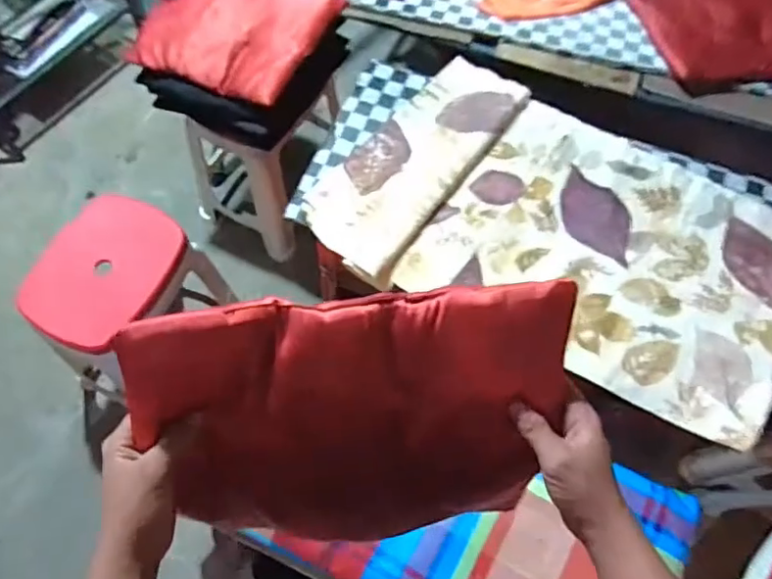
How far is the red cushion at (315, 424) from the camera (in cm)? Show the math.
Opposite edges: (129, 422), (569, 393)
Real size ≈ 36.9 cm
Size in pixels = sqrt((569 - 129)^2 + (422 - 393)^2) = 441 px
Focal length ≈ 570 px
Distance = focal length * real size / size in pixels = 570 * 36.9 / 441 = 47.7 cm
